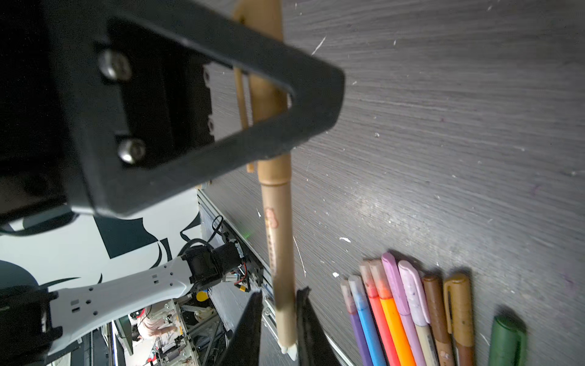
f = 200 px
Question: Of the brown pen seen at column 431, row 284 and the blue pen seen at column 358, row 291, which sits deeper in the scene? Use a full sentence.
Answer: From the camera's viewpoint, the farther of the brown pen seen at column 431, row 284 and the blue pen seen at column 358, row 291 is the blue pen.

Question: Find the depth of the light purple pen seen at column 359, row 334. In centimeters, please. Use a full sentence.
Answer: Measured from the camera, the light purple pen seen at column 359, row 334 is 26.2 centimetres away.

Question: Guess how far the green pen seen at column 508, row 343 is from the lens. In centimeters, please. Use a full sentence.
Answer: From the viewpoint of this photo, the green pen seen at column 508, row 343 is 15.0 centimetres away.

